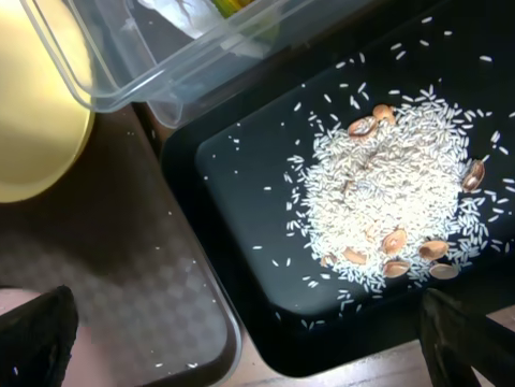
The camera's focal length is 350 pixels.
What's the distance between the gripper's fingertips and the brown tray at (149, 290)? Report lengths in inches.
8.6 inches.

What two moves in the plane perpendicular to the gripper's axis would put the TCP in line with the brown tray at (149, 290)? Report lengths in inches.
Left 3.1 inches, down 5.0 inches.

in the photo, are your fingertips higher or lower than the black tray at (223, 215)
Lower.

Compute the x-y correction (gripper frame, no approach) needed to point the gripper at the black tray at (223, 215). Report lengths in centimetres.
Left 1.6 centimetres, down 5.7 centimetres.

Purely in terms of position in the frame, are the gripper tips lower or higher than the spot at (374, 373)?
Higher.

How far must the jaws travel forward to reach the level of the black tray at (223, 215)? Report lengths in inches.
6.5 inches.

